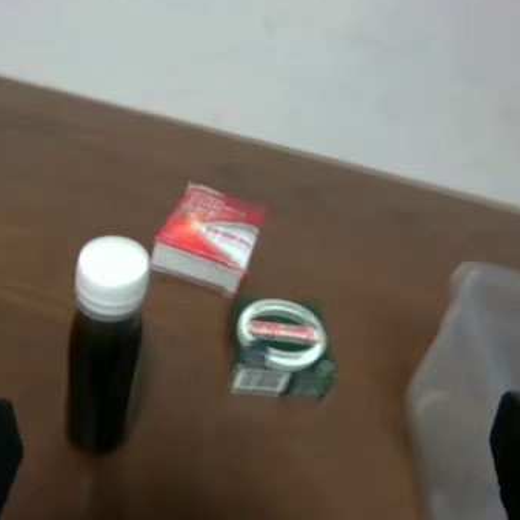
Query: Should the TCP slide left or right to align with the bottle located at (x=111, y=263)?
a: left
b: right
Result: a: left
Query: Along the gripper's pointing direction, how far is the fingertip plane from the bottle located at (x=111, y=263)?
a: 20 centimetres
b: 11 centimetres
c: 6 centimetres
d: 3 centimetres
Result: b: 11 centimetres
